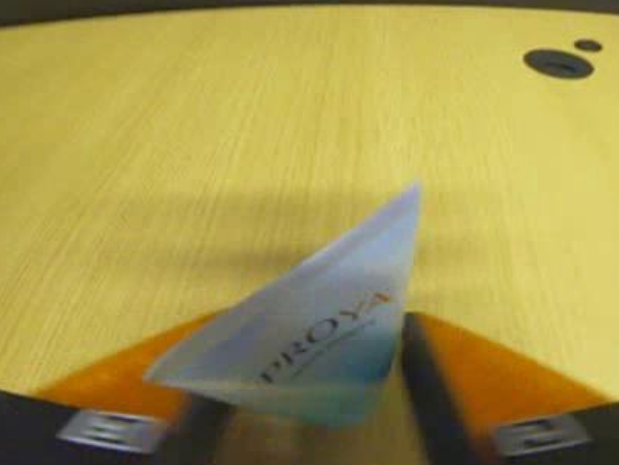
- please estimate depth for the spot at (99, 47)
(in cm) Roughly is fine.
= 36
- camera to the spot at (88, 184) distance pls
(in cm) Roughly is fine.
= 23
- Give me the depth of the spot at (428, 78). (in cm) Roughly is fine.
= 30
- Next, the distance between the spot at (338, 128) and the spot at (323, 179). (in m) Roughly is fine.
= 0.05
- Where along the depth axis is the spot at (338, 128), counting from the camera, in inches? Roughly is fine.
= 10
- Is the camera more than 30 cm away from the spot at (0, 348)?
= no
